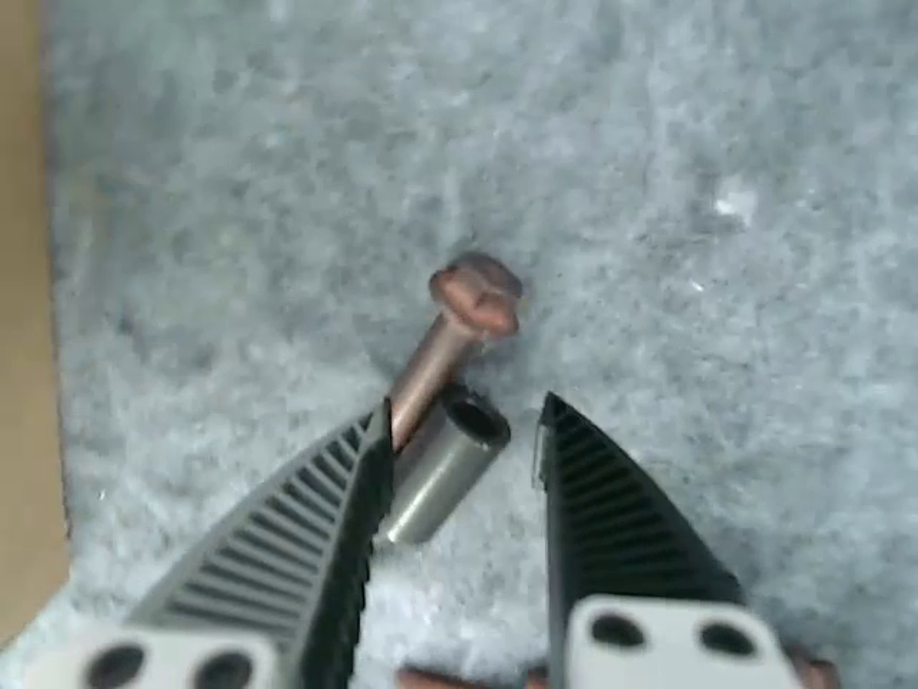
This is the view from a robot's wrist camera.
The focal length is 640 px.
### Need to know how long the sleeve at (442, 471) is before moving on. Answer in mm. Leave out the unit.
38

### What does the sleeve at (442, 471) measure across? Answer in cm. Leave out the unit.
1.6

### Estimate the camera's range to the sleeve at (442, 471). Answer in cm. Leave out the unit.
13.5

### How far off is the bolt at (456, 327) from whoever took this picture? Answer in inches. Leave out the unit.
5.1

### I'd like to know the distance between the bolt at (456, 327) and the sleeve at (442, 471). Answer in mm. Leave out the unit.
30

